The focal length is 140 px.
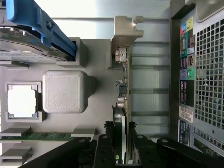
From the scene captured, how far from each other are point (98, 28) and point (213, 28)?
0.16 m

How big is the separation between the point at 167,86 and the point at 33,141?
0.23m

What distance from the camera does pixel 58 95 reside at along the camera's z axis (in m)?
0.09

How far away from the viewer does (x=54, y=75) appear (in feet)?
0.29

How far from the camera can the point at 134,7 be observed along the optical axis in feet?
0.75

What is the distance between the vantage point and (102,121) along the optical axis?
234mm

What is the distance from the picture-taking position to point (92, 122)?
0.767 ft

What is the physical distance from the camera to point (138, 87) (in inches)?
9.31

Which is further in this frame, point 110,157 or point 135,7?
point 135,7

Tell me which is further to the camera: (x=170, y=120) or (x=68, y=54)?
(x=170, y=120)

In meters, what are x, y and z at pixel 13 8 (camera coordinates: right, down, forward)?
(-0.049, -0.039, 0.068)

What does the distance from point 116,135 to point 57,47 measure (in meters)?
0.10

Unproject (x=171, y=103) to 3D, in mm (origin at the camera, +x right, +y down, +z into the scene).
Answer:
(97, 28, 223)

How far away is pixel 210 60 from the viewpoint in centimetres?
15.3

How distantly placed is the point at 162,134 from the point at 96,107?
0.407 feet

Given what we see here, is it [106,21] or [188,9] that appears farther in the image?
[106,21]

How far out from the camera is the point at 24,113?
0.707ft
